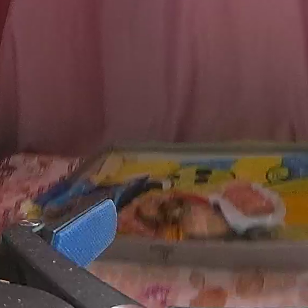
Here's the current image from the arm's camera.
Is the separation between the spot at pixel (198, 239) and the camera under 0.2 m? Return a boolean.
False

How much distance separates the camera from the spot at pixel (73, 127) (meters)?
Around 0.736 m.

